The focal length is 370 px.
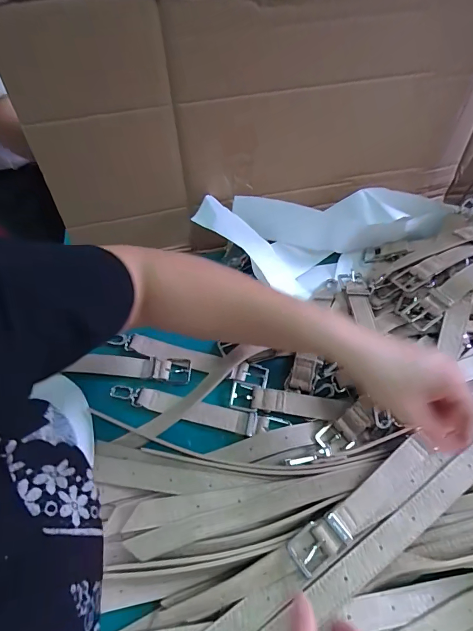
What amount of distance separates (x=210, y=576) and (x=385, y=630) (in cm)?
15.1

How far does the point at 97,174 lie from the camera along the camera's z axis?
487 millimetres

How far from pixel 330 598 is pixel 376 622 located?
4.1cm

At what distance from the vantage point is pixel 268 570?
32.9 cm

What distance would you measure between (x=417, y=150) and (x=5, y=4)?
510mm

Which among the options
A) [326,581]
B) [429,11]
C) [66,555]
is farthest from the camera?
[429,11]

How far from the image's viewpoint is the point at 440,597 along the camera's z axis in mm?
332

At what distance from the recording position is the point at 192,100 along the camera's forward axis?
1.388 ft

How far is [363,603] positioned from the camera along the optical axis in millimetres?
319

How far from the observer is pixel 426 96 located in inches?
18.19

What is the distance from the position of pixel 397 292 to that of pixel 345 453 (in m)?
0.220

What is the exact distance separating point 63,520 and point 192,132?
0.438 meters

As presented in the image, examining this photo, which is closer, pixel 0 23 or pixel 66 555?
pixel 66 555

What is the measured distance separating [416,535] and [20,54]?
23.42 inches

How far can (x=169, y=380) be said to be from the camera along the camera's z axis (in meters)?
0.454

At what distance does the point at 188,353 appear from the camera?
47.0cm

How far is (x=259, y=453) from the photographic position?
1.315ft

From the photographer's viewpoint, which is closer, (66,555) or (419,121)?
(66,555)

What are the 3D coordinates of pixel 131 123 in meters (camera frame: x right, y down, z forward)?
(-0.126, -0.232, 0.436)

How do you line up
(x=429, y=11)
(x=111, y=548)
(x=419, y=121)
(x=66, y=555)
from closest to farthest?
(x=66, y=555), (x=111, y=548), (x=429, y=11), (x=419, y=121)

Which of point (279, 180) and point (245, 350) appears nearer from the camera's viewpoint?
point (245, 350)

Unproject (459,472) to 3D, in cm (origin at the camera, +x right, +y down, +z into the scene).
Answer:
(21.2, 14.9, 36.1)

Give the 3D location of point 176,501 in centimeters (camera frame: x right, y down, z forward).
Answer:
(-5.9, 18.1, 36.5)
